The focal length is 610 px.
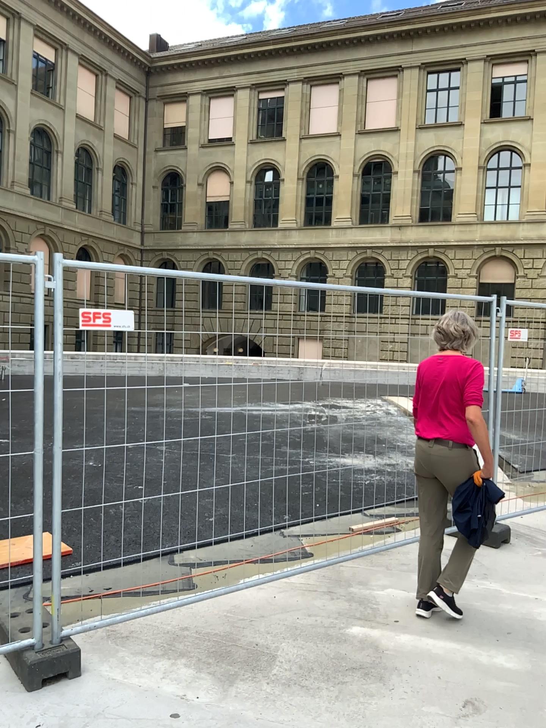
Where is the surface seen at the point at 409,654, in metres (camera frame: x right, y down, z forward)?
(0.69, 1.49, 3.09)

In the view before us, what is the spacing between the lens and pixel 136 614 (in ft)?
11.3

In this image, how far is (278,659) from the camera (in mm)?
3025

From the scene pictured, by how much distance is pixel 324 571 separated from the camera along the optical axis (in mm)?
4148

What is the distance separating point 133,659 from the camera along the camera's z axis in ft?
9.82

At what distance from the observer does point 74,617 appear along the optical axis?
3406 millimetres

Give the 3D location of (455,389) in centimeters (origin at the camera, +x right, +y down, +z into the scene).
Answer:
(102, 16, 342)

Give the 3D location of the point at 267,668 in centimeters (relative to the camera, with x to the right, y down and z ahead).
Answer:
(-3, 149, 295)

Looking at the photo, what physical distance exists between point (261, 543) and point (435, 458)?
179cm

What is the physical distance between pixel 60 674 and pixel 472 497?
2321 millimetres

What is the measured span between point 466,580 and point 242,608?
5.10 feet

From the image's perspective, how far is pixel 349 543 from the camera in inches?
185

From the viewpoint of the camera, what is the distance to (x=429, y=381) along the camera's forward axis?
3.45 meters

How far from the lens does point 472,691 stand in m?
2.78

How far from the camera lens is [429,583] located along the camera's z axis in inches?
138

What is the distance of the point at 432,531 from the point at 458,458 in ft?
1.50
